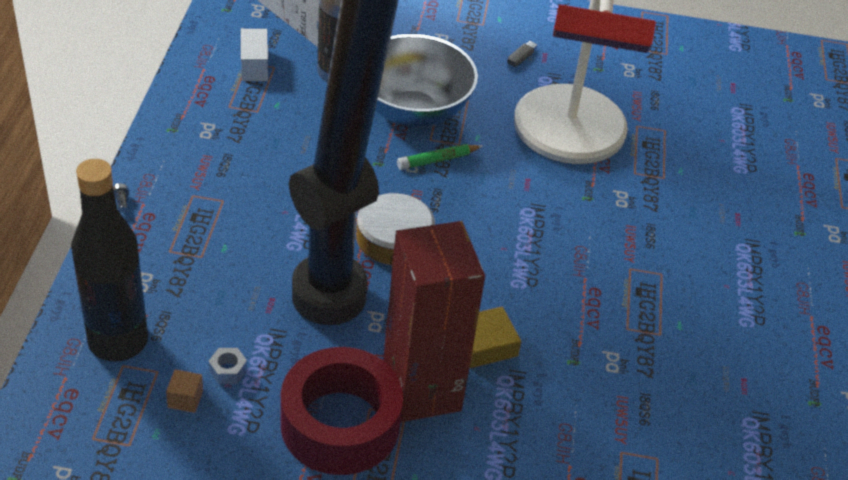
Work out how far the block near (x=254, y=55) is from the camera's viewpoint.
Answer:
About 1.54 m from the camera.
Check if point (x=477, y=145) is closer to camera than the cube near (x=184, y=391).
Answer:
No.
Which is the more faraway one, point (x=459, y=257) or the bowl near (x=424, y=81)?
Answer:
The bowl near (x=424, y=81), I'd say.
